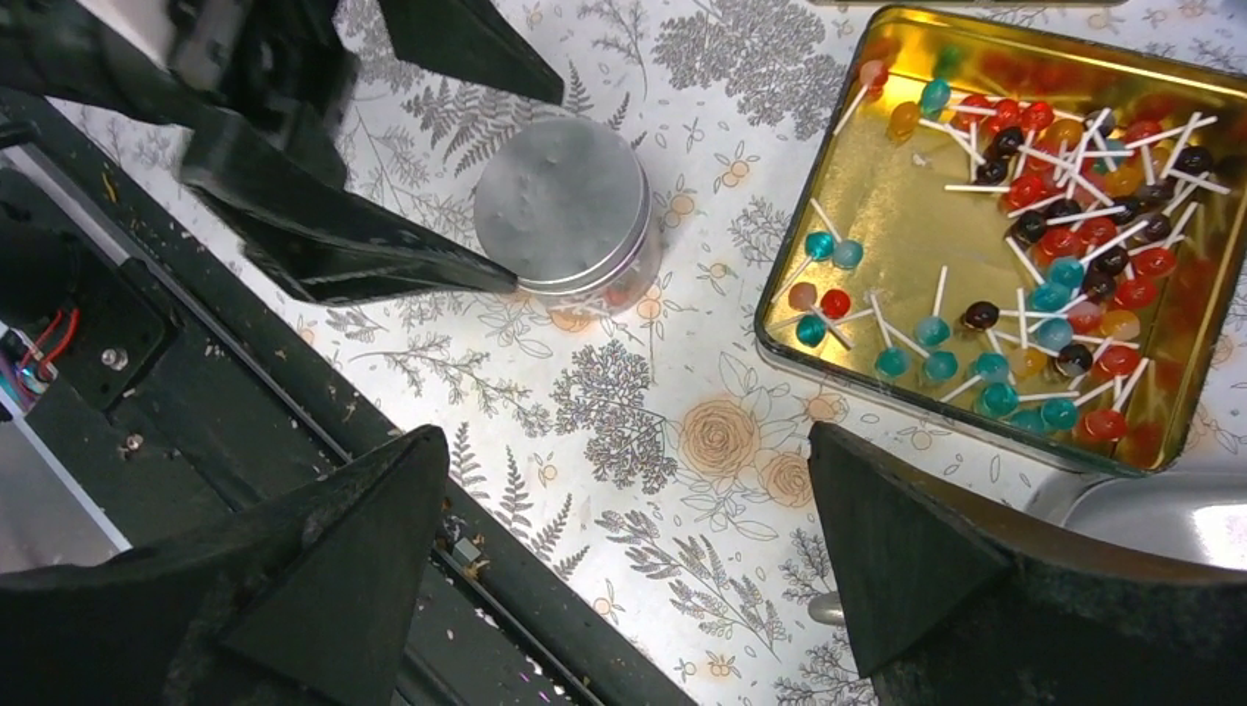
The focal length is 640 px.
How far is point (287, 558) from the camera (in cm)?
8.2
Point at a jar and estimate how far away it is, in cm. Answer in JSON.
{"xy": [565, 231], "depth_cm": 28.5}
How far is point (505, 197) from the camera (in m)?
0.296
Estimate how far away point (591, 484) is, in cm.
33.4
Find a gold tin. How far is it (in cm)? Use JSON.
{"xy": [924, 228], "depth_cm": 31.9}
